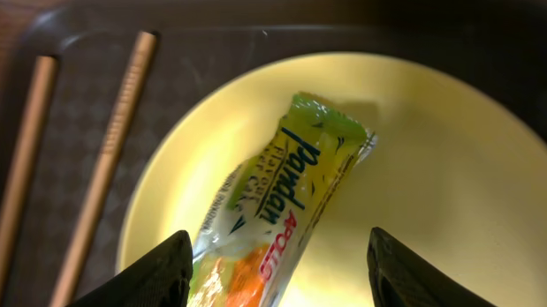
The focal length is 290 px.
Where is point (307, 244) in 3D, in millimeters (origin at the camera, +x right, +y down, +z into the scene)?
(16, 42, 132)

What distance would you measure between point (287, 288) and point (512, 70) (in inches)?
5.51

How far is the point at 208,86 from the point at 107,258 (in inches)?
4.30

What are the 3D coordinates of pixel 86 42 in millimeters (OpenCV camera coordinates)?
(-117, -69, 177)

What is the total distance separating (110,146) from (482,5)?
199 millimetres

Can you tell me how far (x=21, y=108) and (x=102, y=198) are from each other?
84 millimetres

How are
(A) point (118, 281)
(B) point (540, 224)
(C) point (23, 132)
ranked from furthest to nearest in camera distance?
1. (C) point (23, 132)
2. (B) point (540, 224)
3. (A) point (118, 281)

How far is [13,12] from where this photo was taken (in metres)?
0.201

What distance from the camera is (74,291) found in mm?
156

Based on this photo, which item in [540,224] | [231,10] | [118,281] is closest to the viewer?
[118,281]

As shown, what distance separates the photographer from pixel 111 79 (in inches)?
6.72

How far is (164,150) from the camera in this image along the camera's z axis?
0.132 meters

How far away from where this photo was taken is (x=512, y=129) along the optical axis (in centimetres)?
10.5

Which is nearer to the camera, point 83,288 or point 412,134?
point 412,134

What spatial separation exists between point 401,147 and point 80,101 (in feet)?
0.600

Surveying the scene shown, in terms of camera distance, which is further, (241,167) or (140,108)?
(140,108)

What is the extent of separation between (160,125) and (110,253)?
75 millimetres

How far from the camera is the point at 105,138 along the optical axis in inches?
6.53

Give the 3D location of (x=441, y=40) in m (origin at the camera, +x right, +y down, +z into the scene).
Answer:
(0.078, -0.053, 0.131)

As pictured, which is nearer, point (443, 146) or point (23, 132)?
point (443, 146)

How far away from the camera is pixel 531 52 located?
4.86 inches

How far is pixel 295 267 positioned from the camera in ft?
0.421

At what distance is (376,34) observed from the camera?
138 millimetres
